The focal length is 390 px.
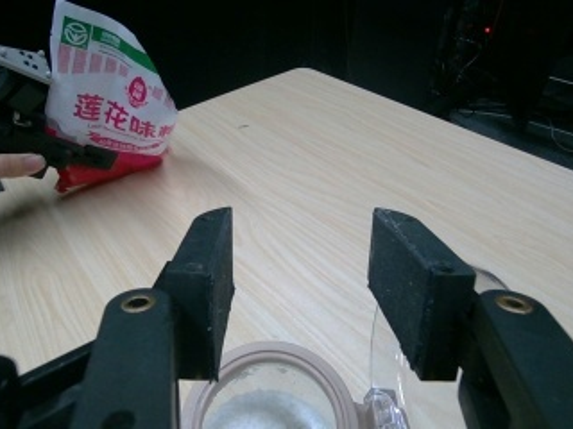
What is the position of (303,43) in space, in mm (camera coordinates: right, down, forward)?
(65, -665, 1513)

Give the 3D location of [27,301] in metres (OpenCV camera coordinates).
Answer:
(-0.227, 0.076, 0.328)

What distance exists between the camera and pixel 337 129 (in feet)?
1.774

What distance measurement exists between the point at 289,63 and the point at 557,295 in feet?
4.531

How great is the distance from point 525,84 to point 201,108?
4.748ft

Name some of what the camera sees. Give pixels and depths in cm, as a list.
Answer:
- jar [276, 394]: 19.8 cm
- pouch [110, 99]: 36.1 cm

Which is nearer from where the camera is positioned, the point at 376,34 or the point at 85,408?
the point at 85,408

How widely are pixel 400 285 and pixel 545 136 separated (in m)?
1.939

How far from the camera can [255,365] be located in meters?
0.198

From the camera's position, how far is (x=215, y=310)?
7.8 cm

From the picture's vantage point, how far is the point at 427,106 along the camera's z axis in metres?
1.709

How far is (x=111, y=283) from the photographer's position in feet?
1.127

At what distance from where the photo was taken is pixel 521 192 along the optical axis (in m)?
0.433

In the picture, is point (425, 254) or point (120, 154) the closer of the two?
point (425, 254)

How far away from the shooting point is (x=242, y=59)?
54.81 inches

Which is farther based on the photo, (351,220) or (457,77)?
(457,77)

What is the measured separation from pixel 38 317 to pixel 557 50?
1661 mm

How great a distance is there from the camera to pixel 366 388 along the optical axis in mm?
273
